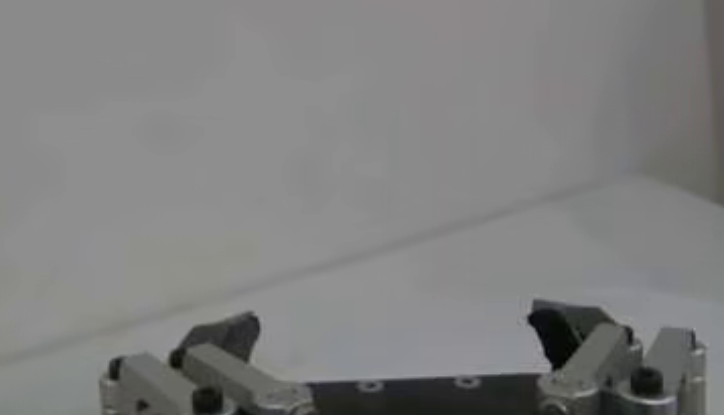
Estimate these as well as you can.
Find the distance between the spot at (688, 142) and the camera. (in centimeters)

62.7cm

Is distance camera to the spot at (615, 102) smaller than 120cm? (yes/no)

Yes

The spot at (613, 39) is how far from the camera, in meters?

0.599m

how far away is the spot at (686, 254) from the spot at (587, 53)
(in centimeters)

23.0cm

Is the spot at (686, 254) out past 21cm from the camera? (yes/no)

Yes

